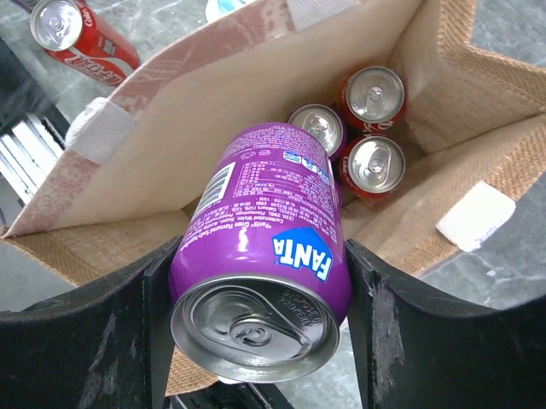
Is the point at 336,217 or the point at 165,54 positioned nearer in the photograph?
the point at 336,217

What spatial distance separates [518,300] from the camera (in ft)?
1.41

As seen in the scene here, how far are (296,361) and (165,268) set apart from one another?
5.6 centimetres

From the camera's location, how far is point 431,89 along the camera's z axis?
24.9 cm

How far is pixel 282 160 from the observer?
13.9 centimetres

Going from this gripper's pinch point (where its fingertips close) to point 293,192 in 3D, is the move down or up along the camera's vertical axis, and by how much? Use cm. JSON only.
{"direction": "up", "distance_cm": 2.0}

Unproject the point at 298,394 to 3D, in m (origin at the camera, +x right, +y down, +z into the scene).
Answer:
(0.025, 0.262, 0.451)

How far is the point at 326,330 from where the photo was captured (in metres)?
0.10

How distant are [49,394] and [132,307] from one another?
0.090 feet

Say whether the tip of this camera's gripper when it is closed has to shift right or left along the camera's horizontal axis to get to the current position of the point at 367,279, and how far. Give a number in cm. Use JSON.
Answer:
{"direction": "right", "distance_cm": 3.0}

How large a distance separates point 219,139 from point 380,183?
0.16 m

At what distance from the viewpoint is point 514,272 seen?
428mm

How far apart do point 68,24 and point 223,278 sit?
36.9cm

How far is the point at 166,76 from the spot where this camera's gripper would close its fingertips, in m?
0.13

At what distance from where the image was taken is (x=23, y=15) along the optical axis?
0.45m

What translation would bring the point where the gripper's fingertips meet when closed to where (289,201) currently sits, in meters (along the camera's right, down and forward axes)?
(0.007, -0.017, -0.036)

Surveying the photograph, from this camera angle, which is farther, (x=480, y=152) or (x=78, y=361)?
(x=480, y=152)

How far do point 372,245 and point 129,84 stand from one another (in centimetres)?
20.0

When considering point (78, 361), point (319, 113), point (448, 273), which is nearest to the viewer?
point (78, 361)

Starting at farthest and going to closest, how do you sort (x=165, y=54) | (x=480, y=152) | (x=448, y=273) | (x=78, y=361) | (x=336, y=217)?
(x=448, y=273), (x=480, y=152), (x=165, y=54), (x=336, y=217), (x=78, y=361)

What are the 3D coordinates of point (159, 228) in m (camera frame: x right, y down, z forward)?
(-0.118, 0.026, 0.329)

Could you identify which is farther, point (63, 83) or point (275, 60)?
point (63, 83)

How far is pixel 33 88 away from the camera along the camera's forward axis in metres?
0.46

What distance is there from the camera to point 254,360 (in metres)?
0.12

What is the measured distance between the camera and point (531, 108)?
195 mm

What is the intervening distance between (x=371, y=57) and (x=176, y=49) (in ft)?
0.63

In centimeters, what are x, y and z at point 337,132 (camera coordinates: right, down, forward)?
(5.5, -6.6, 32.0)
